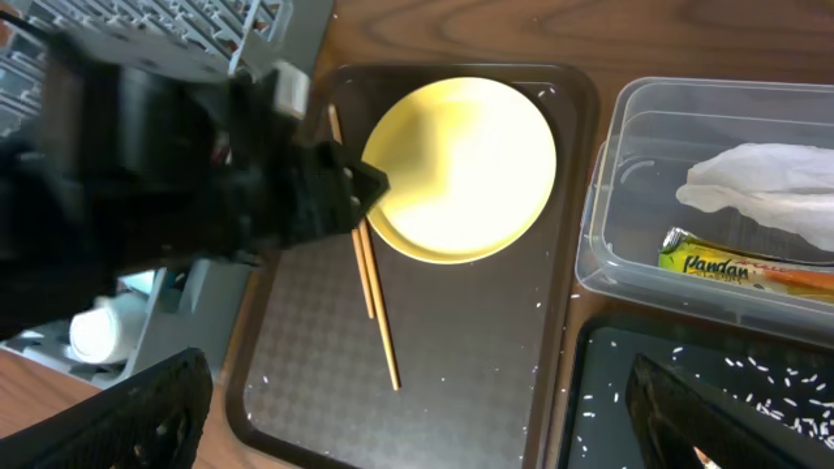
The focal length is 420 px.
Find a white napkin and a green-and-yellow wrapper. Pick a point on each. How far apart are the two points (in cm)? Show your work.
White napkin: pixel (762, 183), depth ≈ 29.9 cm
Green-and-yellow wrapper: pixel (729, 261), depth ≈ 31.1 cm
Offset across the image ≈ 5.9 cm
Depth offset = 31.1 − 29.9 = 1.2 cm
Distance = √(offset across the image² + depth offset²) = √(5.9² + 1.2²) = 6.0 cm
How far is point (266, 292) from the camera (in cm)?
43.9
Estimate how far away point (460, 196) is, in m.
0.40
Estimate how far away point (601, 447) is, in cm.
31.3
